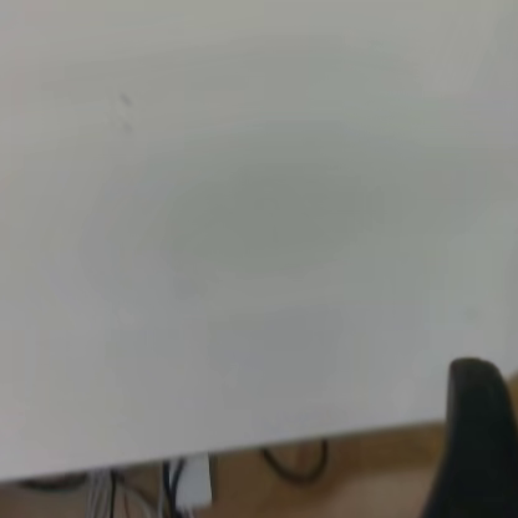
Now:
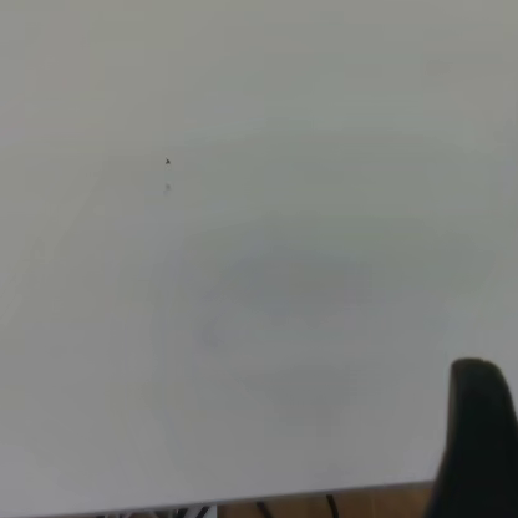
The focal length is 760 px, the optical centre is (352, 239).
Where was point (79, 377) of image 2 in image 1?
[51, 330]
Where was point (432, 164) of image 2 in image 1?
[411, 93]
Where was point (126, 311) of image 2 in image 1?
[96, 260]
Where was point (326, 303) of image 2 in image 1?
[305, 243]
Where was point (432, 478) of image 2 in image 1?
[419, 417]
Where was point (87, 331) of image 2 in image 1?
[57, 282]
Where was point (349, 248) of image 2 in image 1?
[327, 185]
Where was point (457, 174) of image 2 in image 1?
[438, 102]
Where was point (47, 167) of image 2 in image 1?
[2, 108]
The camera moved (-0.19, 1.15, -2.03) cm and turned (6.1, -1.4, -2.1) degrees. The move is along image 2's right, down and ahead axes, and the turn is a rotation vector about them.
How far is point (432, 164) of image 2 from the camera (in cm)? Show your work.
In image 1: (411, 93)
Lens distortion: small
Without the rotation = (411, 93) rotated by (-6.1, 1.4, 2.1) degrees = (433, 178)
Shift in y = 178 - 164 = 14 px
Pixels from centre = 178 - 239 = -61 px
Depth = (focal length × move down - pixels from centre × move ahead) / shift = (760 × 1.15 - (-61) × (-2.03)) / 14 = (874 - 123.83) / 14 = 750.17 / 14 = 53.6 cm
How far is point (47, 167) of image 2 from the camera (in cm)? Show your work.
In image 1: (2, 108)
Lens distortion: small
Without the rotation = (2, 108) rotated by (-6.1, 1.4, 2.1) degrees = (32, 179)
Shift in x = 32 - 47 = -15 px
Pixels from centre = 32 - 352 = -320 px
Depth = (focal length × move right - pixels from centre × move ahead) / shift = (760 × (-0.19) - (-320) × (-2.03)) / (-15) = (-144.4 - 649.6) / (-15) = -794 / (-15) = 52.9 cm
